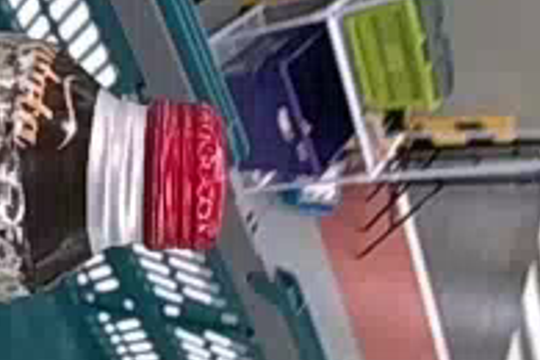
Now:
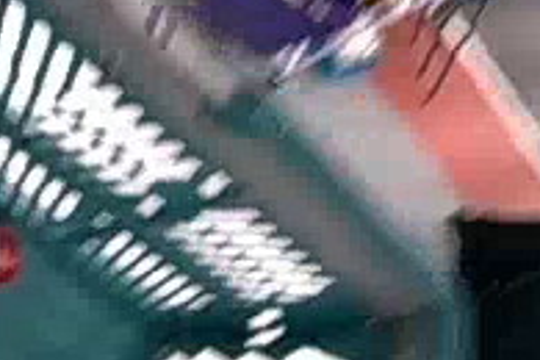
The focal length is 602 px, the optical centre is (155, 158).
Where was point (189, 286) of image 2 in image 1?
out of view
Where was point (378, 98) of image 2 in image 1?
[321, 238]
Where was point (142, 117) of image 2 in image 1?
[205, 263]
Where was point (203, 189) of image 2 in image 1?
[222, 319]
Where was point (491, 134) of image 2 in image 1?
[404, 305]
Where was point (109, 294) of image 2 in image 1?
[95, 353]
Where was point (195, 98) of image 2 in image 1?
[248, 269]
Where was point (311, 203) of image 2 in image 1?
[290, 358]
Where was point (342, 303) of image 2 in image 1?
out of view
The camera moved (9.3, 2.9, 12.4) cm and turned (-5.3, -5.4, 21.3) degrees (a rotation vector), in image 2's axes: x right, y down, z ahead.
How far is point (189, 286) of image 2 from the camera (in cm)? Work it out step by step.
Same point in image 1: out of view, so can't triangulate
Depth by eye ≈ 40.6 cm
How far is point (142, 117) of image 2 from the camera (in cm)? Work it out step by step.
Same point in image 1: (205, 263)
Lens distortion: small
Corrected for the turn = (205, 263) rotated by (5.3, 5.4, -21.3) degrees = (286, 173)
Shift in x = 286 - 142 = 144 px
Pixels from centre = 286 - 155 = 131 px
Depth = (focal length · move right - pixels from centre · move ahead) / shift = (602 · 9.3 - 131 · 12.4) / 144 = (5598.6 - 1624.4) / 144 = 3974.2 / 144 = 27.6 cm
